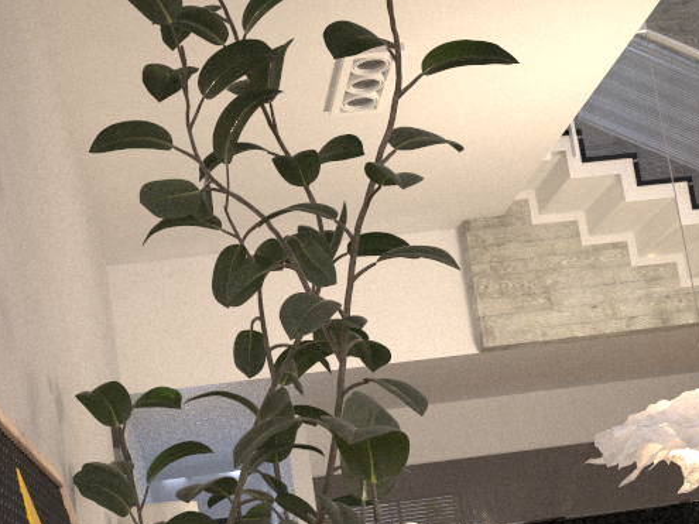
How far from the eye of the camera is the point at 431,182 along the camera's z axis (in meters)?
7.19

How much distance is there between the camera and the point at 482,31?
5.42m

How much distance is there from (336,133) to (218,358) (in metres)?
2.03

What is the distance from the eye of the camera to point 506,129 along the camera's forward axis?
656cm

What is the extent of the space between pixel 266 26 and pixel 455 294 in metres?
3.30

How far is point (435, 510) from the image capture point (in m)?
9.12

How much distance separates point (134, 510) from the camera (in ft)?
15.3

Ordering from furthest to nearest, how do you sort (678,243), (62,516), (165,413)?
1. (165,413)
2. (678,243)
3. (62,516)

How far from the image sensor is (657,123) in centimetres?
730

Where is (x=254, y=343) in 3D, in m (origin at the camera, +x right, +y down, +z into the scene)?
(-0.23, 0.20, 3.04)

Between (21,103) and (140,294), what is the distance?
4.37 m

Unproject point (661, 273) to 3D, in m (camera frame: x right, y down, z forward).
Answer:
(1.97, 0.08, 8.01)

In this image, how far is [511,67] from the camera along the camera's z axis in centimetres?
582

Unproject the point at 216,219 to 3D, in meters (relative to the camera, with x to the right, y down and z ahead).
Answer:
(-0.32, -0.10, 3.02)

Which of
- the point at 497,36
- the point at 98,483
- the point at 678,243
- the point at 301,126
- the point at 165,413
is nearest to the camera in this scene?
the point at 98,483

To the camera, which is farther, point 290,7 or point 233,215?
point 233,215

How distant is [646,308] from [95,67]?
4.13m

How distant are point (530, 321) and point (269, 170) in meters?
2.13

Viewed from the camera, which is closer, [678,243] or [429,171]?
[429,171]

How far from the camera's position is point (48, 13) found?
4.71 metres

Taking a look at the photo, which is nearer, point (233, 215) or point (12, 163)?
point (12, 163)

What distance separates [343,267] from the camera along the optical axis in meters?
7.97

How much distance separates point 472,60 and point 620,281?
5.66m
